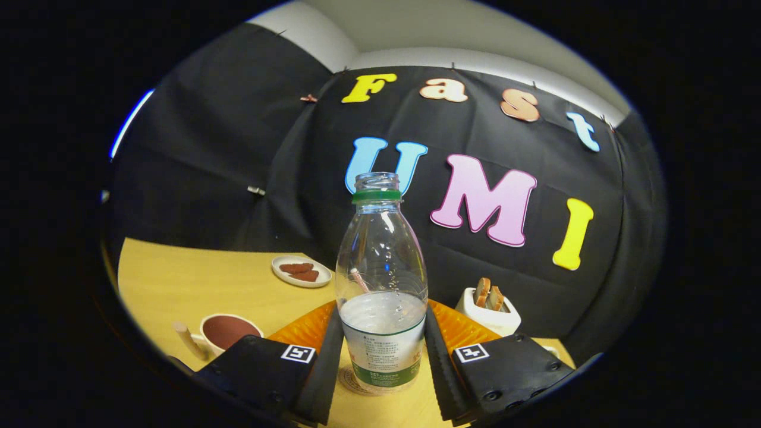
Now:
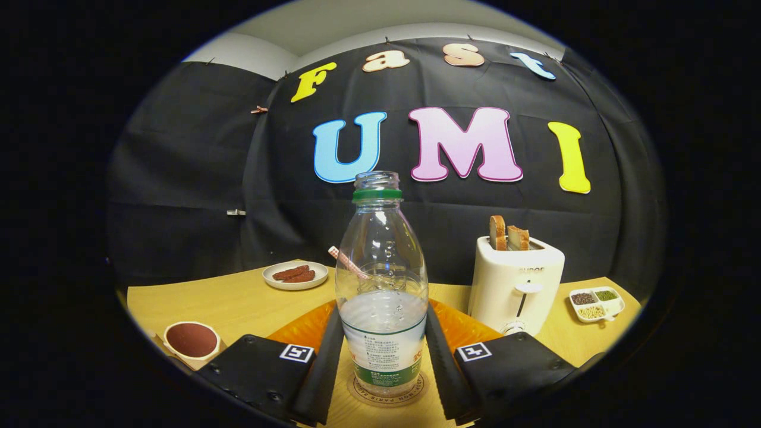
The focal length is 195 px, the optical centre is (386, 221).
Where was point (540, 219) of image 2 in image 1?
[524, 282]
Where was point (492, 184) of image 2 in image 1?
[495, 244]
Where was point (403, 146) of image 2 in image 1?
[432, 187]
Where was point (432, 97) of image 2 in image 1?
[474, 145]
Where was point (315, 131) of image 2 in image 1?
[356, 141]
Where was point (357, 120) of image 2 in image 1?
[398, 146]
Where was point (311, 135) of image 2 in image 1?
[351, 144]
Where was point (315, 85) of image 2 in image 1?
[369, 93]
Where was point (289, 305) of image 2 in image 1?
[292, 300]
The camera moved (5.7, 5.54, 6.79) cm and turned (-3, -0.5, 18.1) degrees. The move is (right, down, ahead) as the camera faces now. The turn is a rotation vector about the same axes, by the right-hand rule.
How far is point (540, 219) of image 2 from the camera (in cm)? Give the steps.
In image 1: (524, 282)
Lens distortion: too large to triangulate
Estimated depth ≈ 42.7 cm
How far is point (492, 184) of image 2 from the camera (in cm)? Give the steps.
In image 1: (495, 244)
Lens distortion: too large to triangulate
Estimated depth ≈ 47.7 cm
